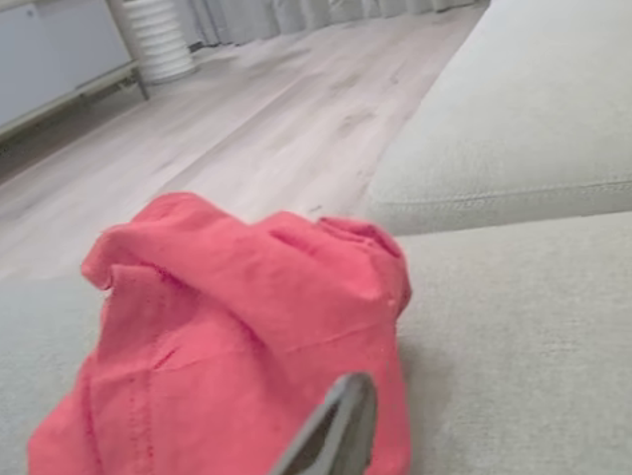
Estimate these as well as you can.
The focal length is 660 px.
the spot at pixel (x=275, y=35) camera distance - 405 cm
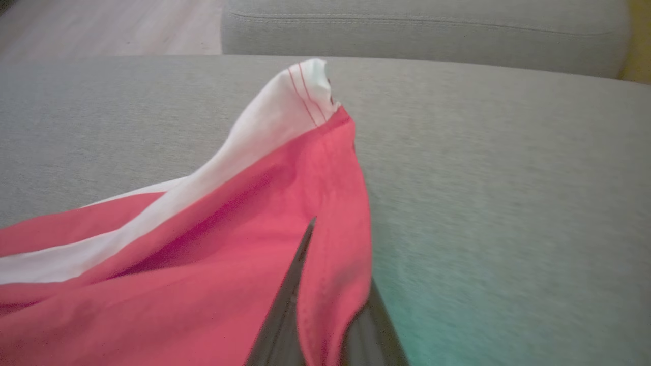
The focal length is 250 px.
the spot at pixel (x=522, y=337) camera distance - 11 cm
